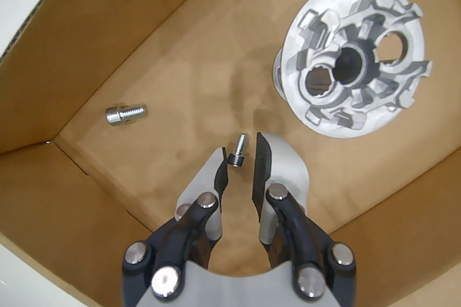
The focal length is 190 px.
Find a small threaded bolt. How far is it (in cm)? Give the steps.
Position in the image: (117, 116)
Edge pixels: (105, 117), (147, 112)
Apparent size = √((147 - 105)² + (117 - 112)²) = 42 px
Actual size ≈ 2.5 cm
Depth = focal length · actual size / apparent size = 190 · 2.5 / 42 = 11.3 cm
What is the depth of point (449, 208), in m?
0.13
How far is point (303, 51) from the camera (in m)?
0.07
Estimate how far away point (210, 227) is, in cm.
8.3
